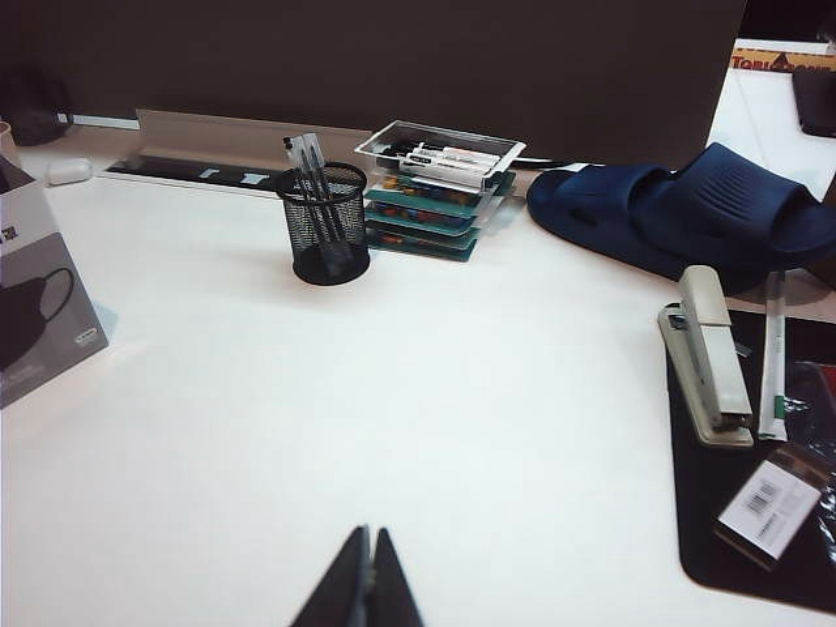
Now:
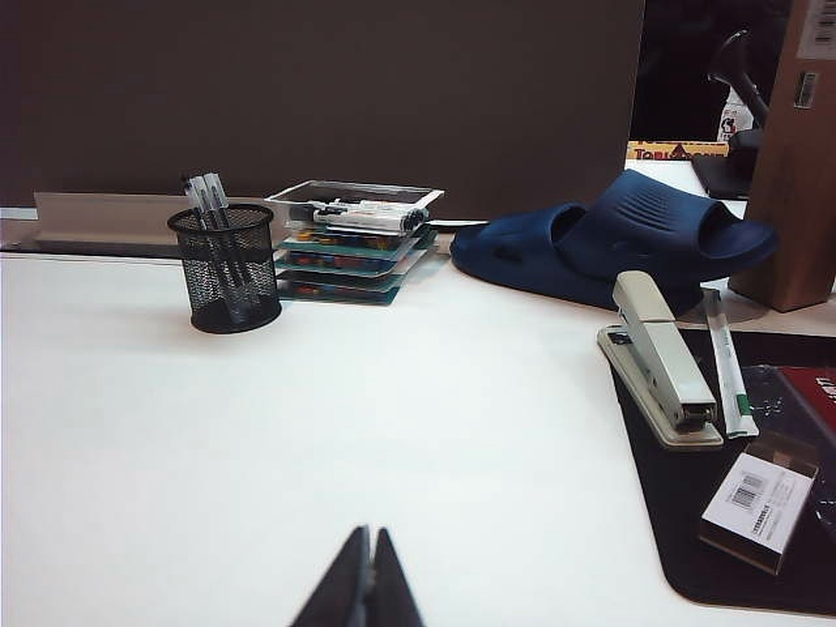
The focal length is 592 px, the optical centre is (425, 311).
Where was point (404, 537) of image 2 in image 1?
[477, 504]
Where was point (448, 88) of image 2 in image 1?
[539, 28]
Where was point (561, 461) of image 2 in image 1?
[609, 446]
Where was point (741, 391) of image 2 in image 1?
[780, 392]
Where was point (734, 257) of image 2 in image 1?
[801, 253]
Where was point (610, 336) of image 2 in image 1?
[670, 318]
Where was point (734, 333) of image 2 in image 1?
[789, 321]
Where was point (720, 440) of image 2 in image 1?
[750, 442]
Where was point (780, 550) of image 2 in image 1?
[776, 555]
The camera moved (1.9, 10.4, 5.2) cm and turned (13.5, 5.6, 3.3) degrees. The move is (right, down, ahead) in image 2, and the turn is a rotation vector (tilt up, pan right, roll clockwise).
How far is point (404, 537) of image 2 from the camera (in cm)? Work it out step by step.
Same point in image 1: (477, 504)
Lens distortion: small
With the camera's turn undone = (477, 504) rotated by (-13.5, -5.6, -3.3) degrees = (438, 671)
Disparity in y = 671 − 537 = 134 px
Pixels from centre = 671 − 311 = 360 px
Depth = (focal length × move down − pixels from centre × move ahead) / disparity = (592 × 10.4 − 360 × 5.2) / 134 = (6156.8 − 1872) / 134 = 4284.8 / 134 = 32.0 cm
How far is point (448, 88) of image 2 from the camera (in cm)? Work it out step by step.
Same point in image 1: (539, 28)
Lens distortion: small
With the camera's turn undone = (539, 28) rotated by (-13.5, -5.6, -3.3) degrees = (462, 183)
Disparity in y = 183 − 88 = 95 px
Pixels from centre = 183 − 311 = -128 px
Depth = (focal length × move down − pixels from centre × move ahead) / disparity = (592 × 10.4 − (-128) × 5.2) / 95 = (6156.8 − (-665.6)) / 95 = 6822.4 / 95 = 71.8 cm
